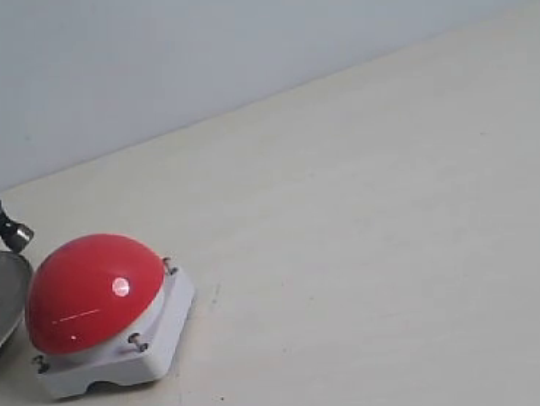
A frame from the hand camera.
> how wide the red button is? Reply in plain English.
Just about 86 millimeters.
